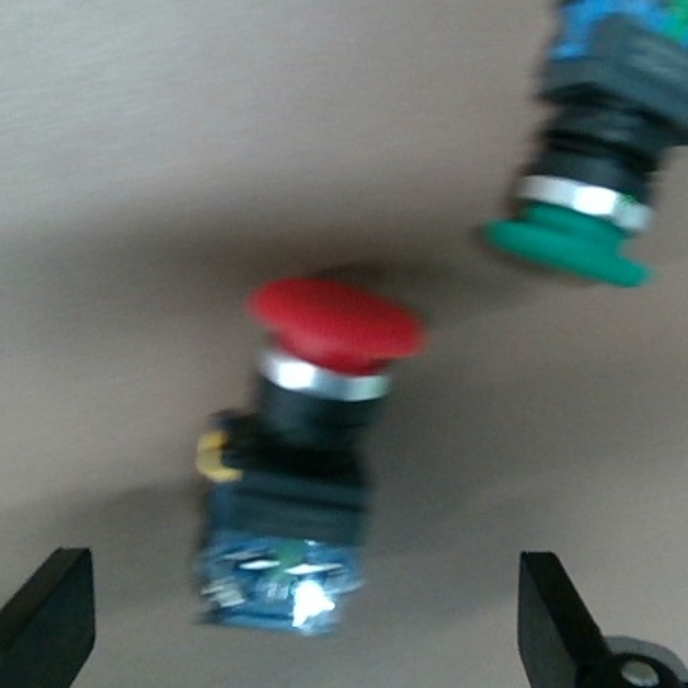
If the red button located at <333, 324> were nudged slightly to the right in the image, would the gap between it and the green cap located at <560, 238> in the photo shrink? yes
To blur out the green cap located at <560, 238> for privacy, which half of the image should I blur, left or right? right
